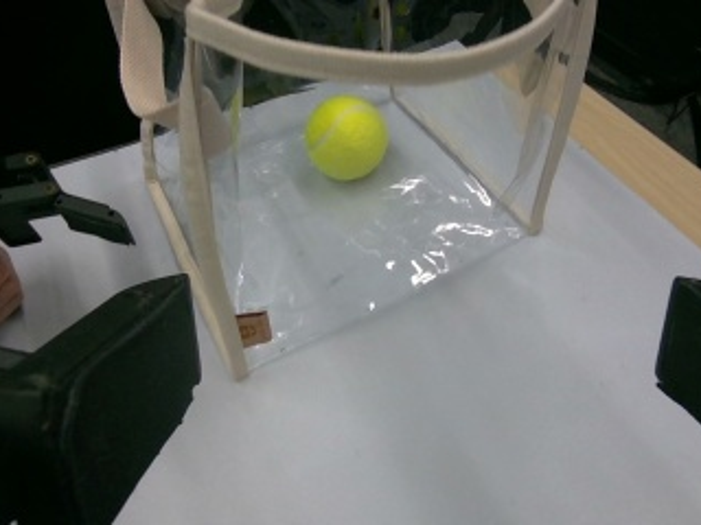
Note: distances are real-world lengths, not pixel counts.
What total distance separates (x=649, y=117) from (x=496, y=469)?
153.4cm

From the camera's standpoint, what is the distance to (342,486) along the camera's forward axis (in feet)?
0.881

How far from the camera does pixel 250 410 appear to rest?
0.979 feet

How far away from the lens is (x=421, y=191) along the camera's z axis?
398 mm

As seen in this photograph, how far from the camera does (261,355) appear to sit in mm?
319

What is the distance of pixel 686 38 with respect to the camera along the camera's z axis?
1.354 m

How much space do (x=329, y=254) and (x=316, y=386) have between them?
0.103m

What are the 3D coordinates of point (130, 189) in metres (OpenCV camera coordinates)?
(-0.184, -0.062, 0.415)

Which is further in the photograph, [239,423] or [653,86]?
[653,86]

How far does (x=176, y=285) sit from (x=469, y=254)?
298mm

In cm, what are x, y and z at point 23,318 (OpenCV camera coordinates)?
(-22.7, 3.9, 34.7)

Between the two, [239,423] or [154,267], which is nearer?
[239,423]

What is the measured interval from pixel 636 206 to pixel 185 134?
13.69 inches

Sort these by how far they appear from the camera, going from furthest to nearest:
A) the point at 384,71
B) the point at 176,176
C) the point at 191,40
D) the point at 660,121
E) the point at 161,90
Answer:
the point at 660,121, the point at 176,176, the point at 161,90, the point at 191,40, the point at 384,71

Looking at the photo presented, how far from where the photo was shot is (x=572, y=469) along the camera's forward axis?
26.2 cm

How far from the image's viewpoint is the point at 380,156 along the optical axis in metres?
0.382

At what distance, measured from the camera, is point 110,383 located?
0.065 metres
